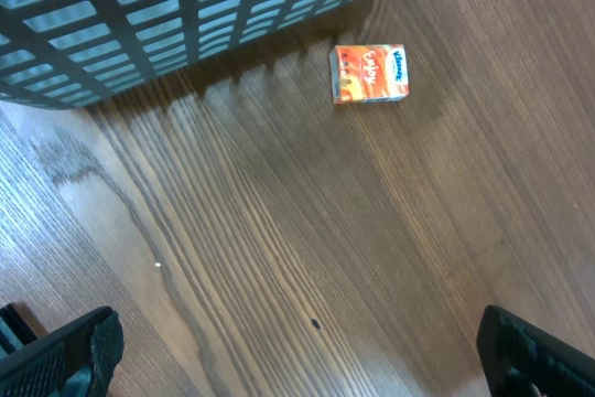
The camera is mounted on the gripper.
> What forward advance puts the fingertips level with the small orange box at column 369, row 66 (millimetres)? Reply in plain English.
In the gripper's forward direction, the gap from the tips to the small orange box at column 369, row 66 measures 297mm.
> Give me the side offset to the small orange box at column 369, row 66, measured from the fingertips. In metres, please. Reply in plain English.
Seen from the wrist camera, the small orange box at column 369, row 66 is offset from the fingertips by 0.067m to the right.
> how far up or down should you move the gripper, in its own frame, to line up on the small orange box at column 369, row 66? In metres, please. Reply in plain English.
For the arm to point straight at the small orange box at column 369, row 66, its up/down shift in the gripper frame is 0.035m up.
